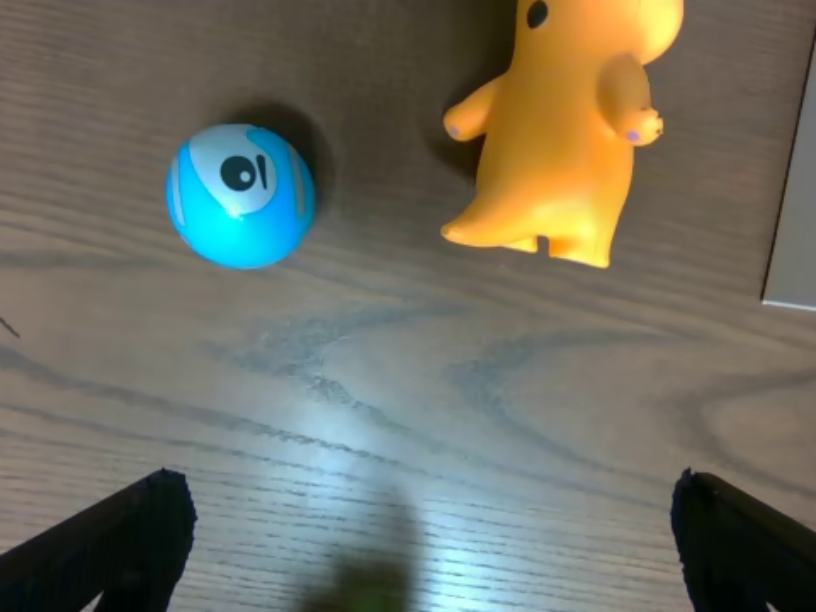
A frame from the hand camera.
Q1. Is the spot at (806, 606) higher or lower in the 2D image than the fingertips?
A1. Lower

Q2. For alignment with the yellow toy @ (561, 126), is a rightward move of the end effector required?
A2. Yes

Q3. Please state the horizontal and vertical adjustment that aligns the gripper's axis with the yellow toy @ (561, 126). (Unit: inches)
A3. Right 2.0 in, then up 1.7 in

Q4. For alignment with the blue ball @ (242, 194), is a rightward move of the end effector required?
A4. No

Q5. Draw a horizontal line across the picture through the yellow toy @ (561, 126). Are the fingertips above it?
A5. No

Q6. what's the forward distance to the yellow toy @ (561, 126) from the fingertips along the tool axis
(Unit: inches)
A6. Approximately 5.6 in

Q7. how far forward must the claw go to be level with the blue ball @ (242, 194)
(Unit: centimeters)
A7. Approximately 13.1 cm

